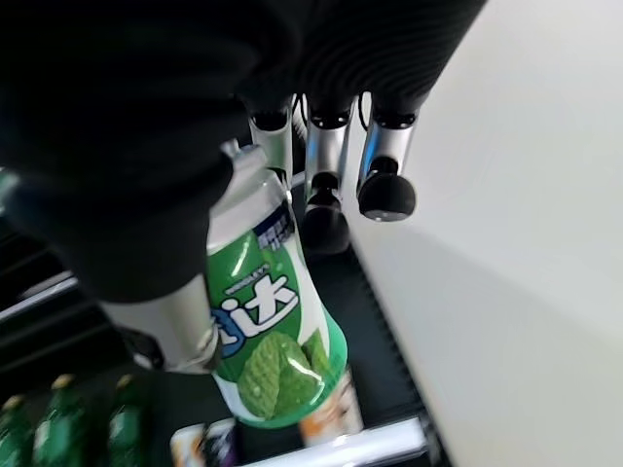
Comparing pixel (316, 23) and pixel (241, 263), the more distant object is pixel (241, 263).
Pixel (452, 168) lies at roughly 62.0 cm from the camera.
In the comparison between pixel (316, 64) and pixel (49, 451), the closer to the camera is pixel (316, 64).
From the lens, pixel (310, 366) is about 11.2 cm away.
